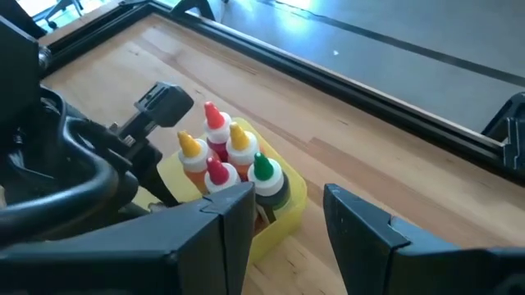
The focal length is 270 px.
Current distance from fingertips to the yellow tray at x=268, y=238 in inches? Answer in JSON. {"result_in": 6.1}
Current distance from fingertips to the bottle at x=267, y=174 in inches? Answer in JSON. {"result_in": 4.1}
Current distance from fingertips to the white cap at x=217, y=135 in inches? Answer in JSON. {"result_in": 5.8}
